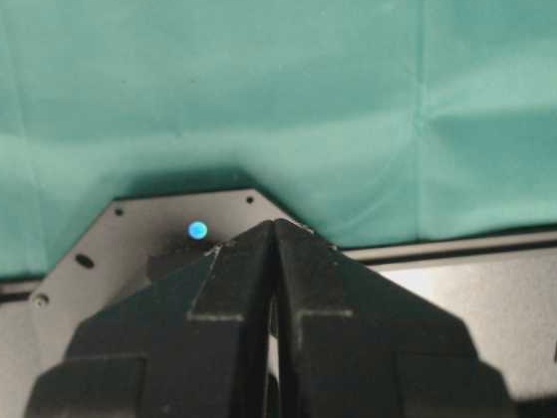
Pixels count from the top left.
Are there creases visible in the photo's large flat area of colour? Yes, there are creases.
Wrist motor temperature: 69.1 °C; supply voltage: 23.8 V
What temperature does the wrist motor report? The wrist motor reports a temperature of 69.1 °C.
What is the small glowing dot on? The glowing blue dot is on the grey metal plate beside the gripper.
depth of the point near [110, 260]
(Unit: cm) Roughly 37.3 centimetres from the viewpoint.
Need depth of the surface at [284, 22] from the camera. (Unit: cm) 33.9 centimetres from the camera.
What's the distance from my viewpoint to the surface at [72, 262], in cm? 37.0 centimetres or so.
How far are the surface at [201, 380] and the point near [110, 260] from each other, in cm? Straight line: 31.1 centimetres.
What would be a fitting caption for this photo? A dark robot gripper points toward a teal, creased surface with a metal edge.
